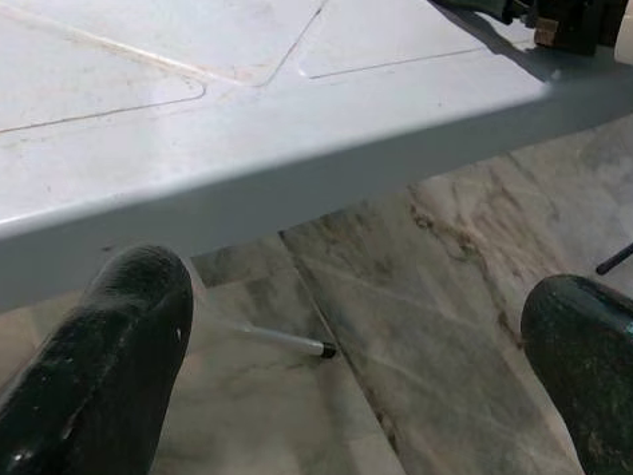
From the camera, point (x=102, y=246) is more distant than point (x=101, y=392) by 10cm.
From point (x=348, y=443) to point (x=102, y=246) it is 79cm.
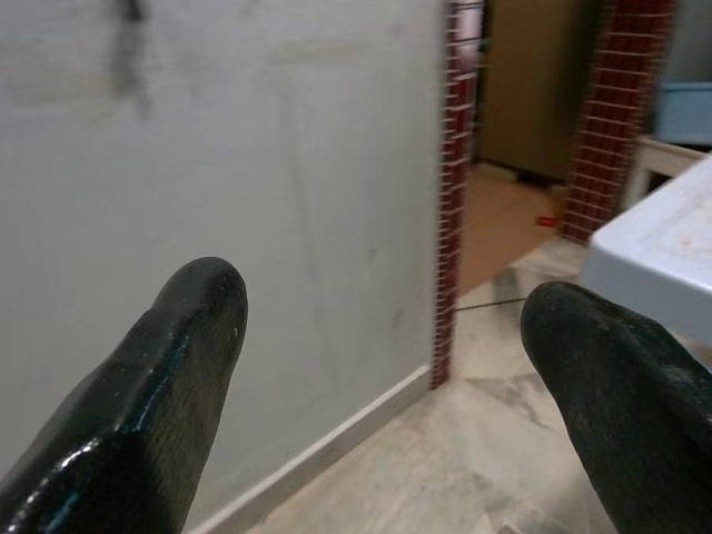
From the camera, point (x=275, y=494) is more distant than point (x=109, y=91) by 42cm.
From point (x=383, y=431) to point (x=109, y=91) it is 86cm.
